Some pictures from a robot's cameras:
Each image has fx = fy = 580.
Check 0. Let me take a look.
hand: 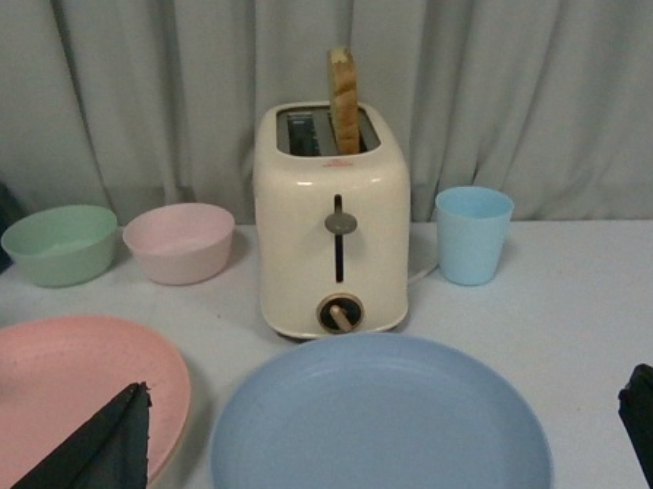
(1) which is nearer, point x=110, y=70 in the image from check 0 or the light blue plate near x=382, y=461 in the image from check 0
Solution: the light blue plate near x=382, y=461 in the image from check 0
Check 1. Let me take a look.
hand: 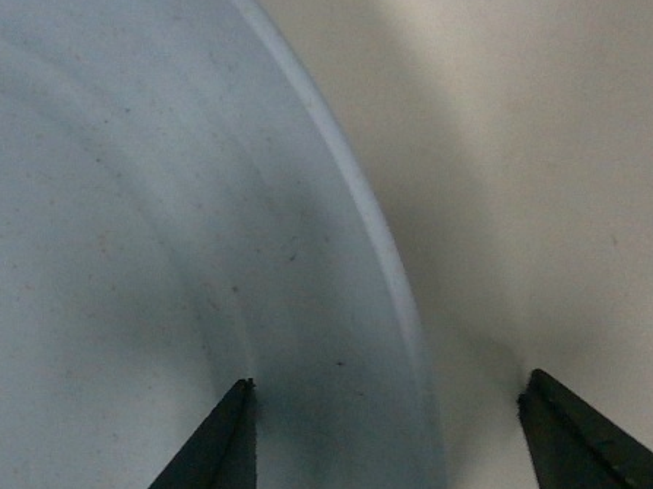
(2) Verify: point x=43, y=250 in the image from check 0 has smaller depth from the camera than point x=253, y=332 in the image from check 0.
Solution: no
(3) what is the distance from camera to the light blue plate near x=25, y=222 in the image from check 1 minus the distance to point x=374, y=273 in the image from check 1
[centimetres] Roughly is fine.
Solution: ~3 cm
